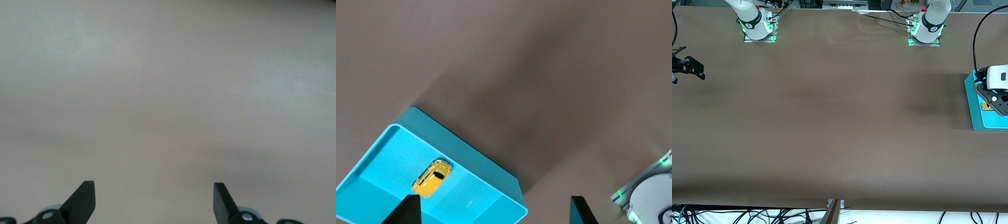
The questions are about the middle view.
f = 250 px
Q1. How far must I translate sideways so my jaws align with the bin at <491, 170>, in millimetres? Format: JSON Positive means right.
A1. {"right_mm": -34}

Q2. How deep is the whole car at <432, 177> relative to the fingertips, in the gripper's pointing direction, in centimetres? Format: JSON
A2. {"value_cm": 35.9}

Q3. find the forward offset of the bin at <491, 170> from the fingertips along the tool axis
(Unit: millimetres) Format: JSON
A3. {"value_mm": 360}

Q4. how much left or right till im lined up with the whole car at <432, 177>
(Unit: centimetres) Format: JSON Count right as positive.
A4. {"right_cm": -16.0}

